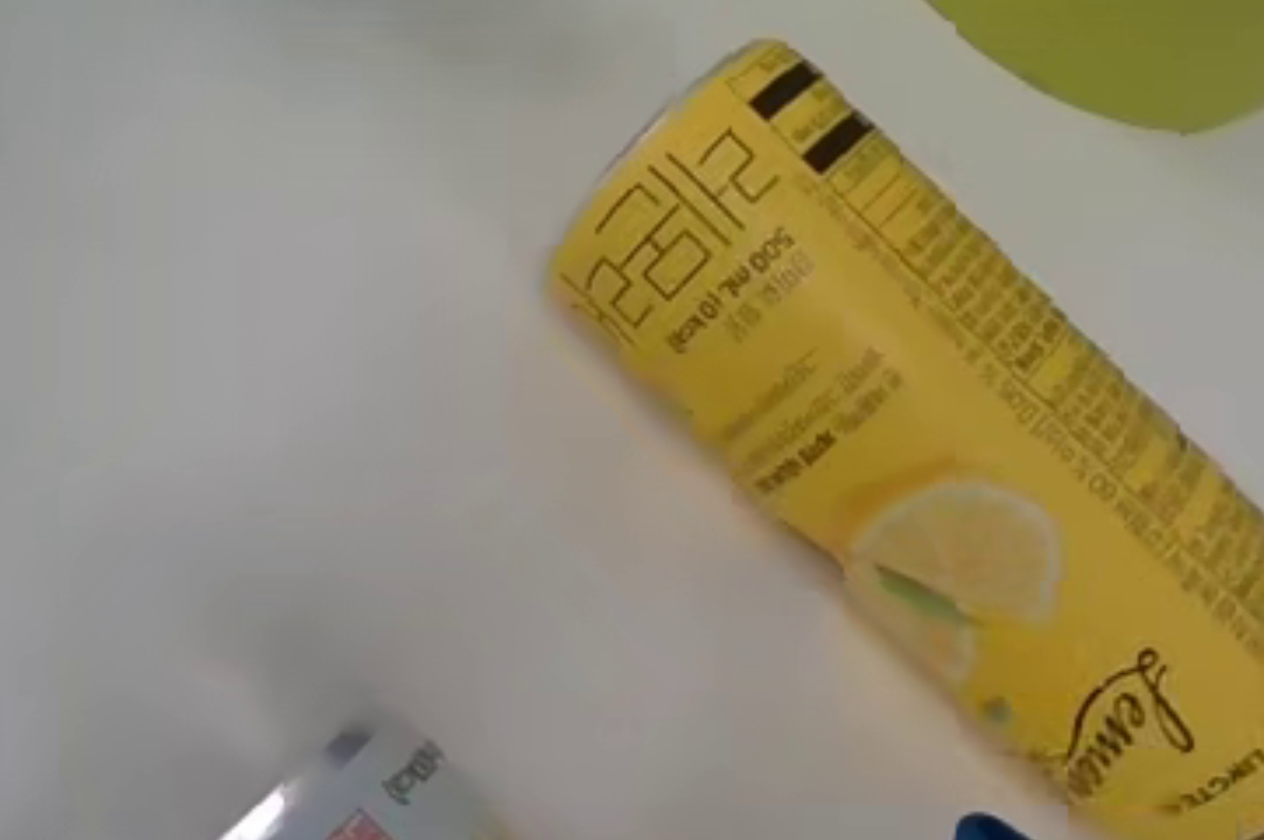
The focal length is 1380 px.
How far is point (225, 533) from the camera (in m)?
0.255
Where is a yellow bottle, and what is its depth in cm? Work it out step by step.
Pixel: (964, 453)
Opposite edges: (854, 597), (1097, 351)
Size in the image = sqrt((1097 - 854)**2 + (597 - 351)**2) = 346 px
Real size ~ 6.2 cm
Depth = focal length * real size / size in the image = 1380 * 6.2 / 346 = 24.7 cm
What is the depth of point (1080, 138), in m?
0.349
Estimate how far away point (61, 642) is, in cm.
24.0
